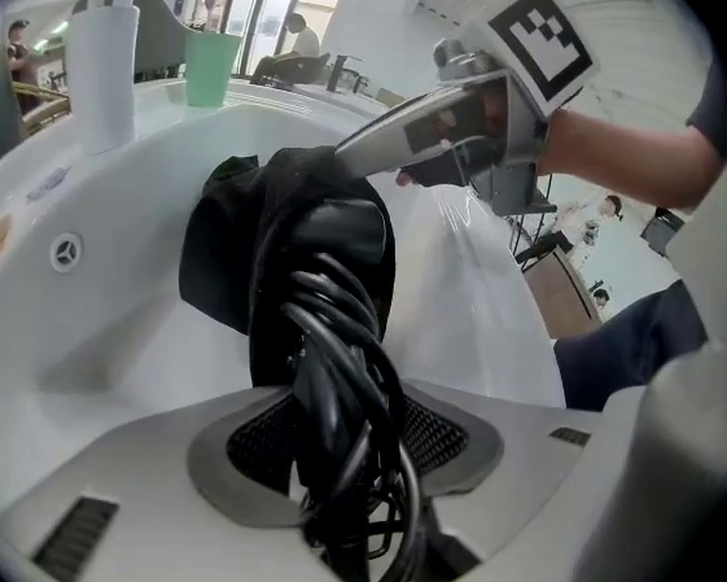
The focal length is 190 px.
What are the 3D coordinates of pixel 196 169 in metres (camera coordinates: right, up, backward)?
(-0.184, 0.137, -0.149)

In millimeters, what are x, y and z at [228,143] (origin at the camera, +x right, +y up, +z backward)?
(-174, 197, -183)

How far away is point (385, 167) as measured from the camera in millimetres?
123

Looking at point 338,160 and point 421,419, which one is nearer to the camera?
point 421,419

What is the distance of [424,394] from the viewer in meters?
0.088

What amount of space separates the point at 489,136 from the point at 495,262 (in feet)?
0.345

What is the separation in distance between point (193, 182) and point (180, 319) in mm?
154

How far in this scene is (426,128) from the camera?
96 mm

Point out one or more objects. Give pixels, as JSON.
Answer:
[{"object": "bag", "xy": [224, 230]}]

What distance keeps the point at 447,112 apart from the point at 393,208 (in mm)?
177

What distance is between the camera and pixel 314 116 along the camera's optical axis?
21.6 cm

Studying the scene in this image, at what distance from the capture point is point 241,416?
0.059m

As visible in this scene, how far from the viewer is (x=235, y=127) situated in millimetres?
181

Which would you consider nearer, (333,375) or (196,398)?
(333,375)

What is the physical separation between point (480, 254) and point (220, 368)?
25.6 cm

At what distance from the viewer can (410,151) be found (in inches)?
4.28

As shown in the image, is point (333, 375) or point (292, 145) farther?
point (292, 145)

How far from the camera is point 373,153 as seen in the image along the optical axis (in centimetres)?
11.7
